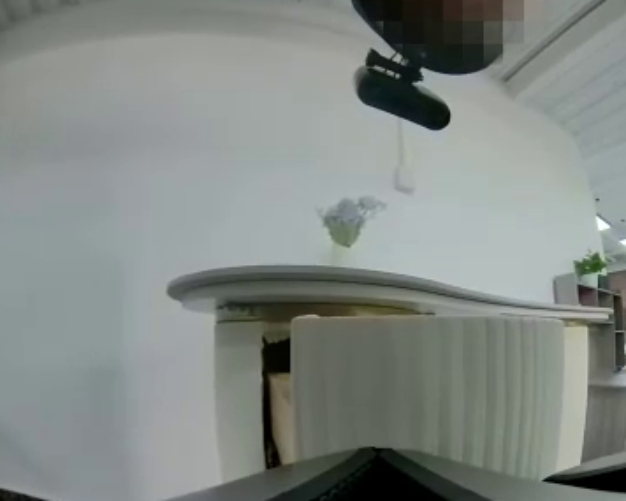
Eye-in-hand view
point (584, 232) z-depth - 138.0 cm.
the small plant at (349, 222) range from camera - 72.1 cm.
d(point (312, 217), point (336, 206)) - 23.7 cm.
